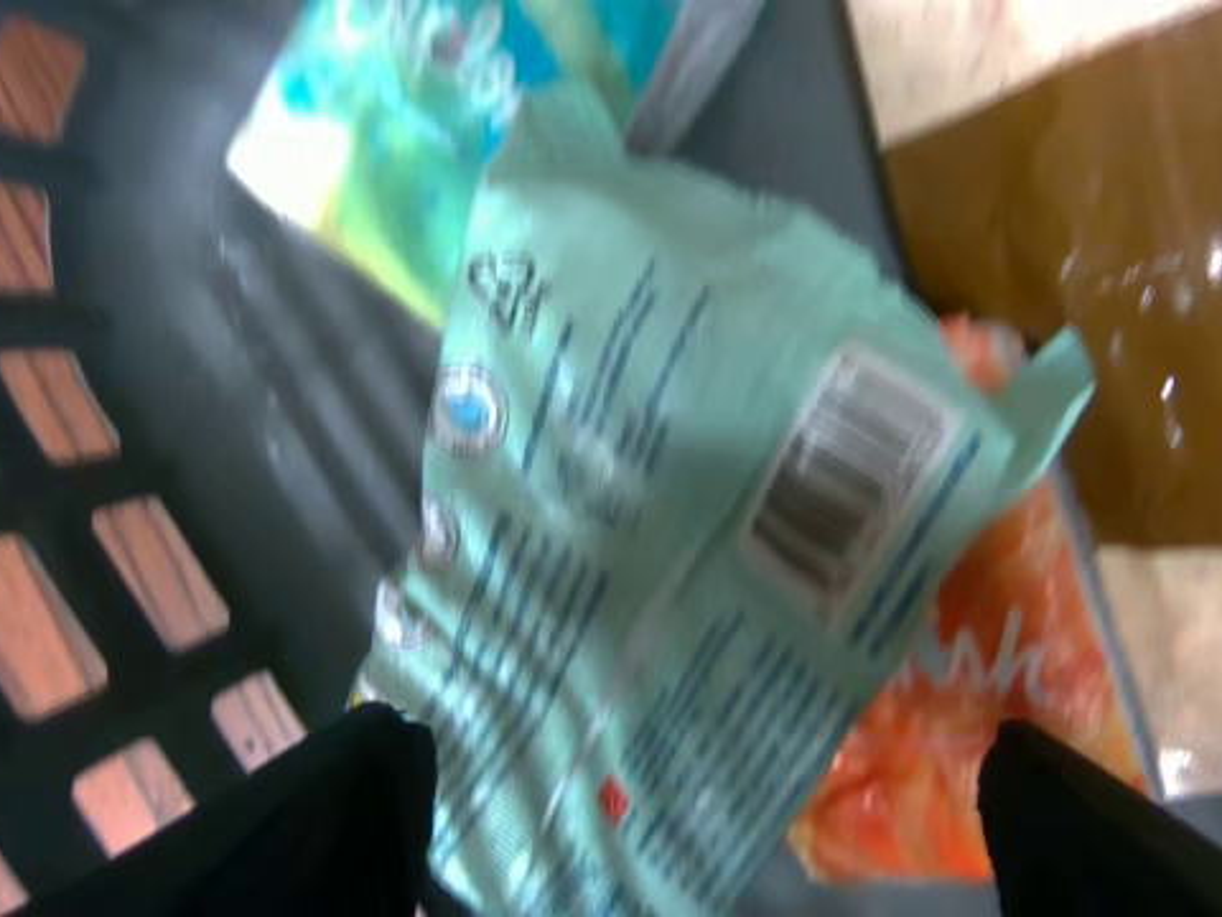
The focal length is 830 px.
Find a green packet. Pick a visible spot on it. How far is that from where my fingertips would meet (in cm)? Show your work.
Where the fingertips would meet: pixel (689, 754), depth ≈ 9.5 cm
Green packet: pixel (726, 462), depth ≈ 9.6 cm
Forward = object depth − fingertip depth = 9.6 − 9.5 = 0.1 cm
Right of the fingertips ≈ 0.4 cm
Down from the fingertips ≈ -3.4 cm
Straight-line distance = √(forward² + right² + down²) = √(0.1² + 0.4² + (-3.4)²) = 3.4 cm
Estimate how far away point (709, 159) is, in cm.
13.6
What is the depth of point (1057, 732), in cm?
10.6
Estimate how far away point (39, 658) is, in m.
0.114
